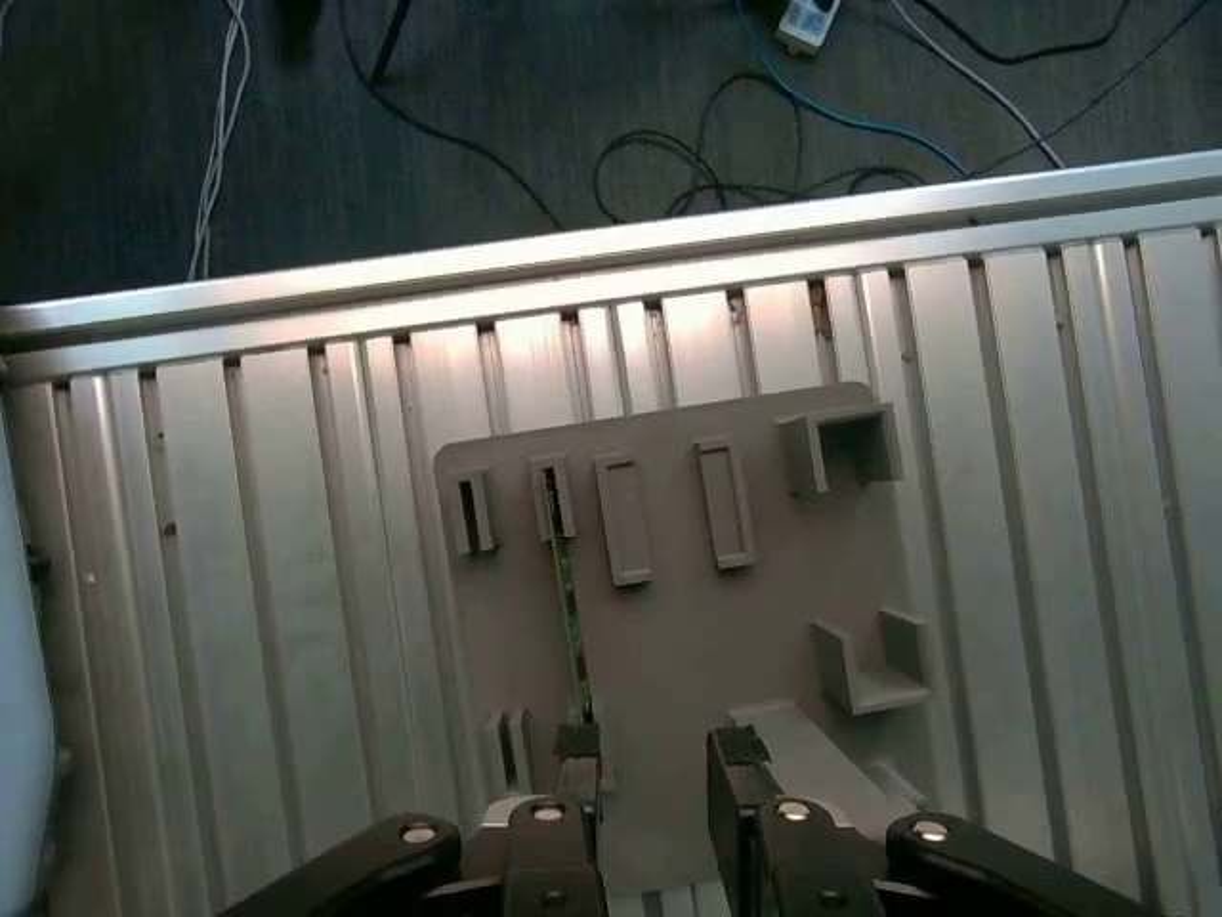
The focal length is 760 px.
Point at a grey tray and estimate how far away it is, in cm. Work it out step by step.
Position in the image: (764, 575)
Edge pixels: (471, 678), (903, 612)
Apparent span = √((903 − 471)² + (678 − 612)²) = 437 px
Physical span ≈ 19.8 cm
Depth = focal length × physical span ÷ apparent span = 760 × 19.8 ÷ 437 = 34.4 cm
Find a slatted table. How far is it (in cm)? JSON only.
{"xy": [289, 575], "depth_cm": 35.0}
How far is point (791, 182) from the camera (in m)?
1.235
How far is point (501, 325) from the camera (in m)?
0.357
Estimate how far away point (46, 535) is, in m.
0.345
